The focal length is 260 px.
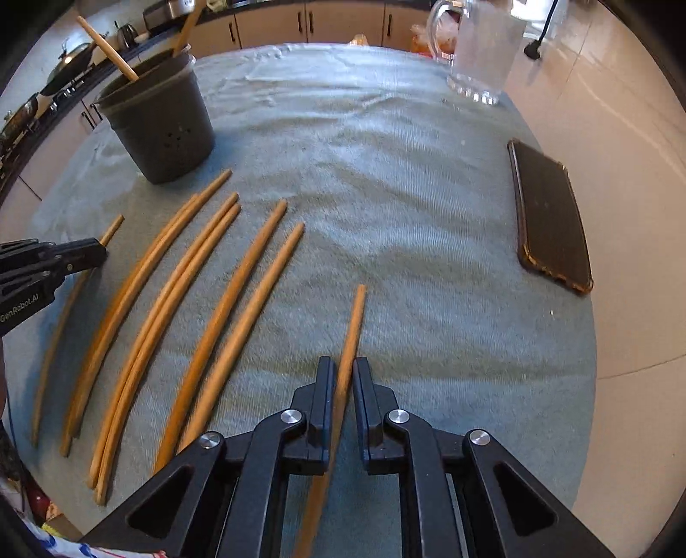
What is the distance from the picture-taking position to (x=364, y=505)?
0.331ft

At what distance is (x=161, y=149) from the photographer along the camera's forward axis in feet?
0.467

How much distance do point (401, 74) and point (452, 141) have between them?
16.2 centimetres

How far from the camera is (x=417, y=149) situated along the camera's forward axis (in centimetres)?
18.6

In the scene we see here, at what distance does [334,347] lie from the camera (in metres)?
0.131

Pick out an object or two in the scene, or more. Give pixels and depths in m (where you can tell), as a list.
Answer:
- grey-green towel [386, 193]: 0.167 m
- glass jug [482, 56]
- black phone [550, 214]: 0.158 m

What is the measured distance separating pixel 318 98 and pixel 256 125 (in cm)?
7.4

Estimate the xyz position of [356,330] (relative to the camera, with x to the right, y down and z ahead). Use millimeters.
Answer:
(9, 17, 133)

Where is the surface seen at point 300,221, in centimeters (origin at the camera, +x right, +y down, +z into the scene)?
(-2.4, -4.7, 15.7)

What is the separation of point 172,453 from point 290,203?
170 mm

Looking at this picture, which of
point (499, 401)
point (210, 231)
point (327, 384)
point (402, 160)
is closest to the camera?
point (327, 384)

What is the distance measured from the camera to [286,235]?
6.07 inches

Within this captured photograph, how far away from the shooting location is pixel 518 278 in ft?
0.481

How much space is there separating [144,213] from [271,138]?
0.404ft

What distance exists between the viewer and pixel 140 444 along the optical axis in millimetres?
105

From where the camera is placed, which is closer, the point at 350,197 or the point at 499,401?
the point at 499,401

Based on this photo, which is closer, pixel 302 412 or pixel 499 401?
pixel 302 412

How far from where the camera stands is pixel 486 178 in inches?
7.02
